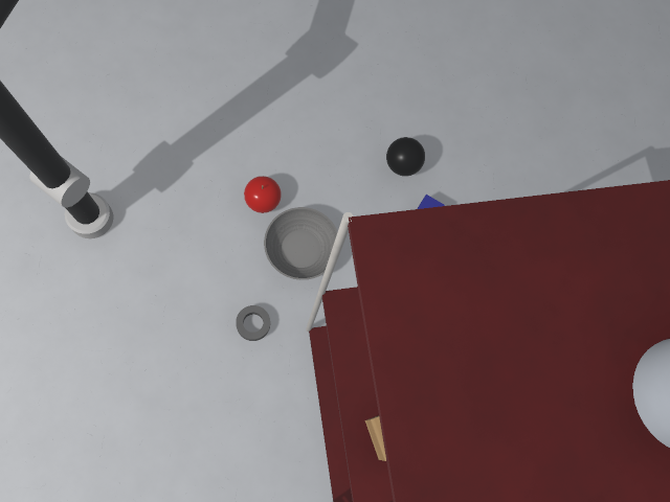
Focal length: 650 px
How far does the bowl at (299, 243) lie from the point of view of this shot, in cm?

109.4 centimetres.

How far would I have to move to get from the ball at (405, 156) to the bowl at (299, 243) in a straight line, in cm?

22.8 centimetres.

Give me the range from the camera to the ball at (405, 156). (in cm)

109.1 centimetres.

